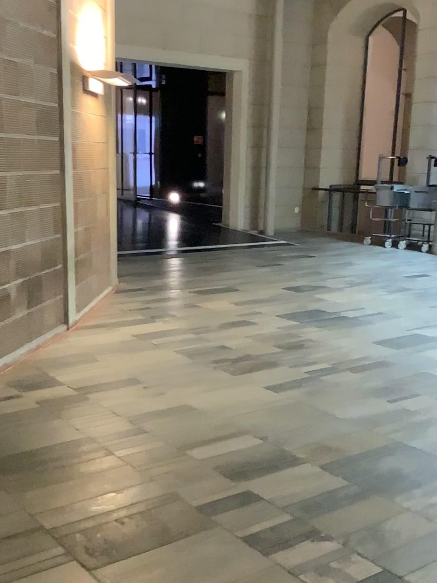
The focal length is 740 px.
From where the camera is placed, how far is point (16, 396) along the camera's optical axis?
4555 mm

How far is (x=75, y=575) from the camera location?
2.61m

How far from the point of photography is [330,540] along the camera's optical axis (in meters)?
2.91

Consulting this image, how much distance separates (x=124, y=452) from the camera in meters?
3.72

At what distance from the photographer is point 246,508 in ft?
10.4

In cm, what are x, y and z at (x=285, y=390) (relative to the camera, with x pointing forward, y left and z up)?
(478, -43, -63)

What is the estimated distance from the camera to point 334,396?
15.3 ft

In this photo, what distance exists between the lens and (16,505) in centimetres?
313

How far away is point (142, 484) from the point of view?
3.37 meters

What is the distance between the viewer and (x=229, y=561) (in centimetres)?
274
